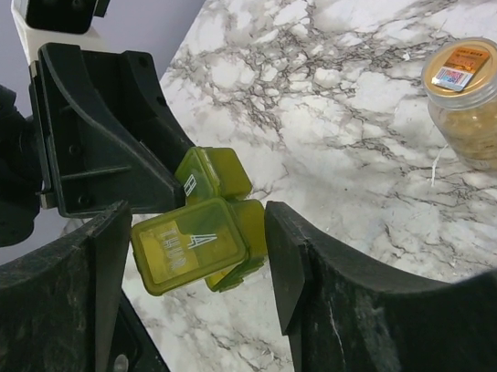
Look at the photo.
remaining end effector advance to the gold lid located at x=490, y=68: 7.4 cm
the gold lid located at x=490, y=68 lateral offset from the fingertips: 15.3 cm to the right
